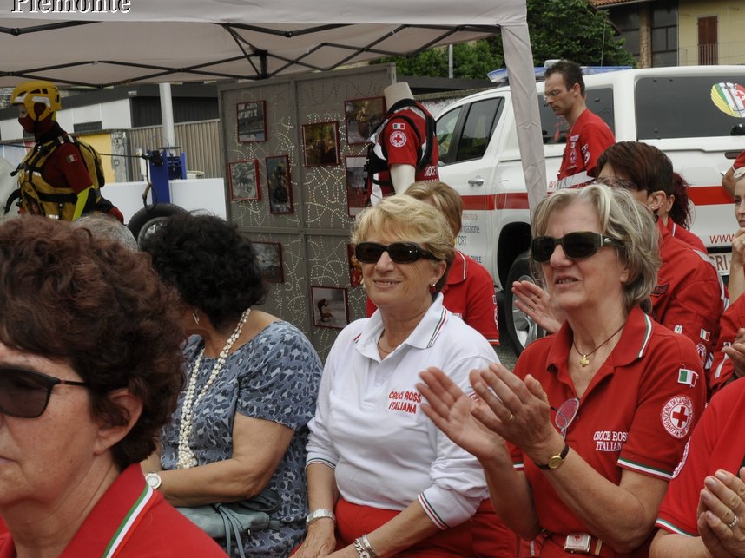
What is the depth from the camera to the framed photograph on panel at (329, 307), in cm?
813.3
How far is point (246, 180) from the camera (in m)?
8.977
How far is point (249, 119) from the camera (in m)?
8.617
